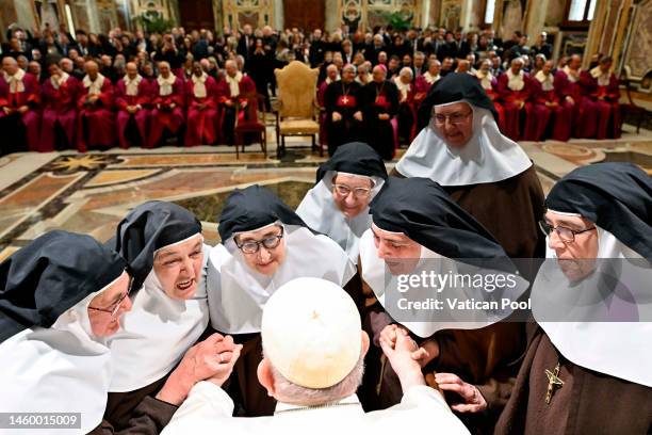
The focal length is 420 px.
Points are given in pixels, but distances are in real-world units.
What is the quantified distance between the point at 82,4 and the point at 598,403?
66.6ft

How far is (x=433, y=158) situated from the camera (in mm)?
2797

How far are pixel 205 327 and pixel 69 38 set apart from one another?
537 inches

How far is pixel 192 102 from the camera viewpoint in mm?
8492

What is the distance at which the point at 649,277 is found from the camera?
1.27 m

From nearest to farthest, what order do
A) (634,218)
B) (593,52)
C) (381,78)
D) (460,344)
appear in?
(634,218), (460,344), (381,78), (593,52)

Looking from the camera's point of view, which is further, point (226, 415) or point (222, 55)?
point (222, 55)

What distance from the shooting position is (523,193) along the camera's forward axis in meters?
2.61

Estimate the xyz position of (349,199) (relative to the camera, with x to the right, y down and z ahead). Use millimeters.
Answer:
(142, -104, 2492)

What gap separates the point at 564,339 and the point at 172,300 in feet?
4.89

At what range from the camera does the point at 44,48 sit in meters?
11.1

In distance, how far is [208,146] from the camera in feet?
28.2

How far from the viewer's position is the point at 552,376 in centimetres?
147

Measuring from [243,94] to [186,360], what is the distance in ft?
21.8

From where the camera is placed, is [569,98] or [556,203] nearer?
[556,203]

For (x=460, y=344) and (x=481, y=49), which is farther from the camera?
(x=481, y=49)

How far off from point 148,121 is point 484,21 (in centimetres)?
1514

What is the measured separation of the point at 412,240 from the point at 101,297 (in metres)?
1.14

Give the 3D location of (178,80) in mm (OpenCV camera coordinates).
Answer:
(-2974, -2759, 8508)

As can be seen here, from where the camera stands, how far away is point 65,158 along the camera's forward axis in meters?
7.89

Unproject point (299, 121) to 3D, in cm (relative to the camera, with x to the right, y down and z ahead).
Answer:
(-51, -187, 819)

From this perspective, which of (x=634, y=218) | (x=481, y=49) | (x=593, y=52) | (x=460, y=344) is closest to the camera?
(x=634, y=218)

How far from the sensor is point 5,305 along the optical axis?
1259mm
